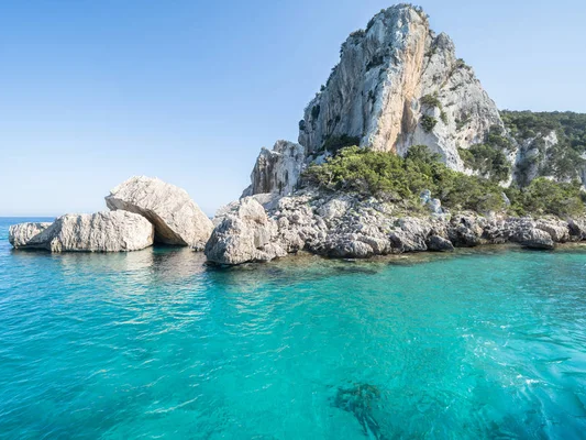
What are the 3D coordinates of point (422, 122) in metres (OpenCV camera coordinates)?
(23.13, -17.42, 50.64)

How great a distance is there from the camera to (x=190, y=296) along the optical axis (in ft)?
46.8

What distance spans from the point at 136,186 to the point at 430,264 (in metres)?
28.5

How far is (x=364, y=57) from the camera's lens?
177 feet

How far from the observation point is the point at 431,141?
4981 cm

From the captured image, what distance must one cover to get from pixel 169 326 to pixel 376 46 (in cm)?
5744

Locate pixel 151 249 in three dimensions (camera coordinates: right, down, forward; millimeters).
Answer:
(-14578, 3000, 27696)

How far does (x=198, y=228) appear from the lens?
99.4ft

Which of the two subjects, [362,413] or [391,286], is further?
[391,286]

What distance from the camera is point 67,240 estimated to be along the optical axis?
24.5 meters

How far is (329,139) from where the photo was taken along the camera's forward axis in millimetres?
54745

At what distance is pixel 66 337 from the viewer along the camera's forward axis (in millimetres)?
9563

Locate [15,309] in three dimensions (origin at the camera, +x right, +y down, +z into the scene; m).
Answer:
(-12.37, 4.00, 11.79)

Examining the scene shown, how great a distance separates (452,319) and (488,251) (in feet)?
62.2

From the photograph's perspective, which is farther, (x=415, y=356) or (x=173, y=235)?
(x=173, y=235)

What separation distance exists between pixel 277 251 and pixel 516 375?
1641 cm

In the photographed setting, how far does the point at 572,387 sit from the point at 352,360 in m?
5.49

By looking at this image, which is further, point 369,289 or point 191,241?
point 191,241

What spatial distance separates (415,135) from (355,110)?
465 inches

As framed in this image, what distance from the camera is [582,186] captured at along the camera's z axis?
60725mm

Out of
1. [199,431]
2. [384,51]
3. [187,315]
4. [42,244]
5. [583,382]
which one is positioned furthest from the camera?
[384,51]

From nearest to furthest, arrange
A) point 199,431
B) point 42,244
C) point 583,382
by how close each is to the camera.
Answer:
point 199,431 → point 583,382 → point 42,244

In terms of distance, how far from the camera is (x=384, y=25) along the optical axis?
50.8 metres
